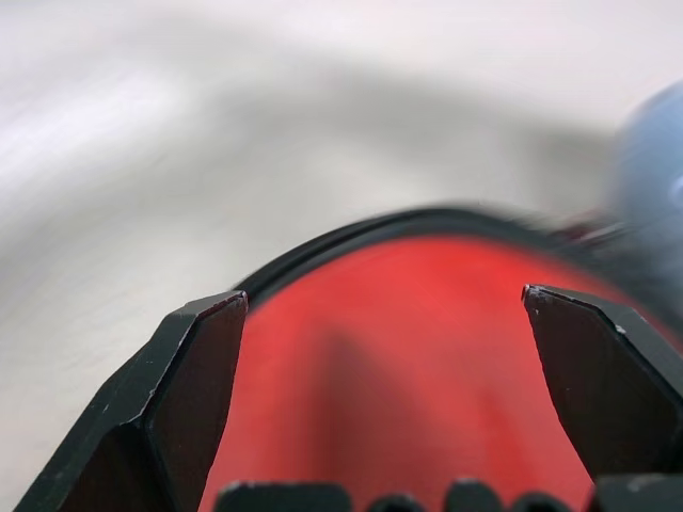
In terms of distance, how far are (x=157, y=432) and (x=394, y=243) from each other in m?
0.104

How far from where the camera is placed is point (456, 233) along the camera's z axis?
150 millimetres

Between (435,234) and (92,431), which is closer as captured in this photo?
(92,431)

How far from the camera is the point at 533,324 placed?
0.101 metres

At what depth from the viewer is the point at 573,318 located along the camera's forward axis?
83 mm

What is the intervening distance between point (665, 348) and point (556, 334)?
0.024 m

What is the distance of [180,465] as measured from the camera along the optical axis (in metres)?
0.066

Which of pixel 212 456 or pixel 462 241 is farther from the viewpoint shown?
pixel 462 241

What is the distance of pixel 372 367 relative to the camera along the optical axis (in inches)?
4.70

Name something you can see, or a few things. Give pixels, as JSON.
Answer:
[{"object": "case", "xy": [406, 352]}]

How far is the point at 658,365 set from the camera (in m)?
0.064

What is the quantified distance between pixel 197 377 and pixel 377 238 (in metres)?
0.090

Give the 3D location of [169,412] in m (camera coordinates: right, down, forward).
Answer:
(-0.025, 0.024, 0.063)

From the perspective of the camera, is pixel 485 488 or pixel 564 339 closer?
pixel 485 488

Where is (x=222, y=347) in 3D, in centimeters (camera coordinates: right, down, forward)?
(-2.3, 1.9, 8.6)

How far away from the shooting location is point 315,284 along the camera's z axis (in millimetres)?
141

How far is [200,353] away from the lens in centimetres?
7.4

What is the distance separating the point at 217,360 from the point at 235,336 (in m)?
0.013
